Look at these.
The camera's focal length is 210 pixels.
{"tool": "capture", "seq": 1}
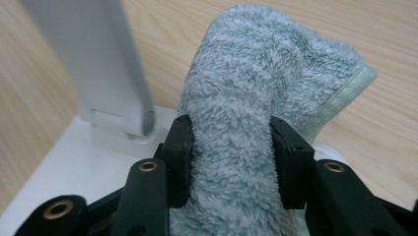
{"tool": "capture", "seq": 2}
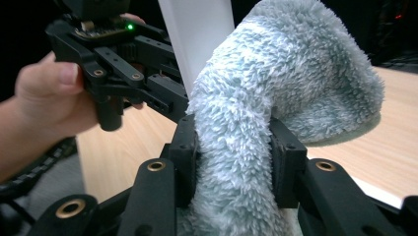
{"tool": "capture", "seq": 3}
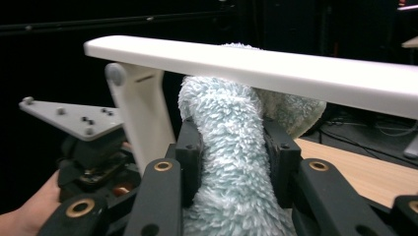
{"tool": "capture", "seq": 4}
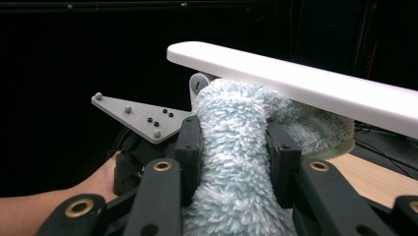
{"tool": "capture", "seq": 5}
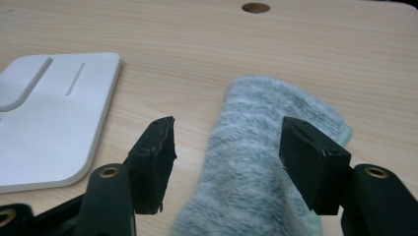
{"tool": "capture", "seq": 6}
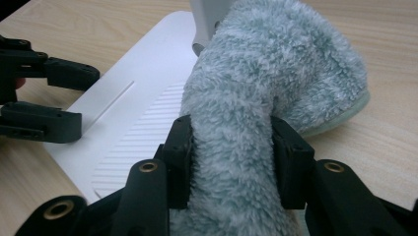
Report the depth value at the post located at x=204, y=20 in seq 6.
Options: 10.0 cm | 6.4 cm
10.0 cm
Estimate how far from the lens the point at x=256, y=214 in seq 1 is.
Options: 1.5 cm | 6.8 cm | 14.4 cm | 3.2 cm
6.8 cm
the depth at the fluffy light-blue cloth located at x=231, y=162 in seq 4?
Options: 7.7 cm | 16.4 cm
7.7 cm
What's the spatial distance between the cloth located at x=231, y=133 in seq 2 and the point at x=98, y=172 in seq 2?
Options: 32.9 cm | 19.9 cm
32.9 cm
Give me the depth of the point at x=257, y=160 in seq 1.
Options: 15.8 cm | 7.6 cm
7.6 cm
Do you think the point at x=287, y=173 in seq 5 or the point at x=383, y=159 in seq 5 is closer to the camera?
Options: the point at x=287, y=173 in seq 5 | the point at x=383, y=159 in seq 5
the point at x=287, y=173 in seq 5
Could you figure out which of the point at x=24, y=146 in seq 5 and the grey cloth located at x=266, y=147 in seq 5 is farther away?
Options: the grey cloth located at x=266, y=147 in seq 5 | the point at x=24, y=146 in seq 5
the point at x=24, y=146 in seq 5
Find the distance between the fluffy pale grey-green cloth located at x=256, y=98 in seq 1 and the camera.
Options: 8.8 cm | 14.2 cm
8.8 cm
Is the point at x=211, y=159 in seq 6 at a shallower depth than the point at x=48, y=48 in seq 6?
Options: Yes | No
Yes
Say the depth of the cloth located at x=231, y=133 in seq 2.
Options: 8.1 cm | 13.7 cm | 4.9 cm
8.1 cm
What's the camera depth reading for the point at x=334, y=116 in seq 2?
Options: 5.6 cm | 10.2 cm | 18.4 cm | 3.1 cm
10.2 cm
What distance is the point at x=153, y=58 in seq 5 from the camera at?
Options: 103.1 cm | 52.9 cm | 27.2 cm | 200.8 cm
27.2 cm
